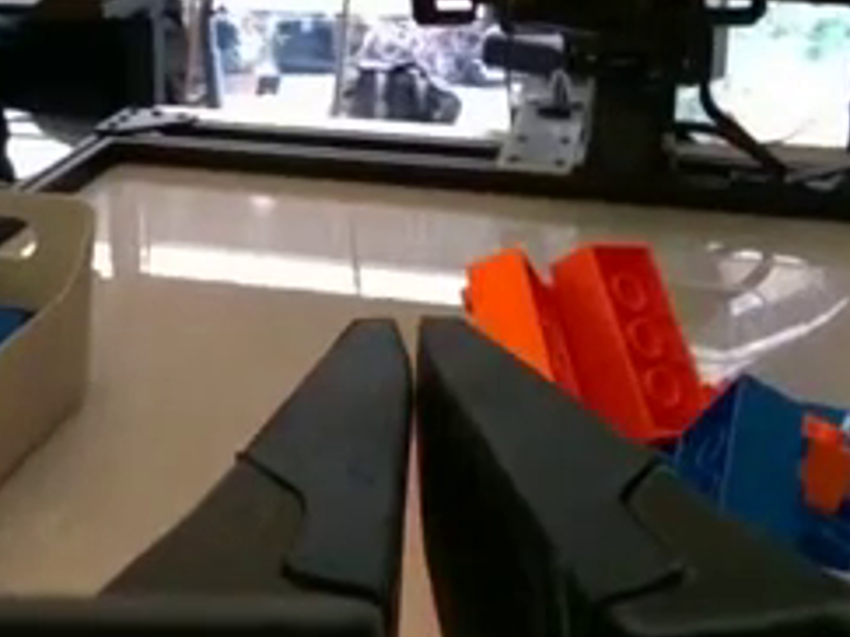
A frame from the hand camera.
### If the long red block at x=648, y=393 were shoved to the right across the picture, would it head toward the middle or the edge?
the edge

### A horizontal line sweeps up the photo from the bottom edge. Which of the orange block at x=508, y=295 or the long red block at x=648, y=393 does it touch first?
the long red block

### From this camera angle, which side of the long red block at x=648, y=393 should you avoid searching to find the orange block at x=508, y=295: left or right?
right

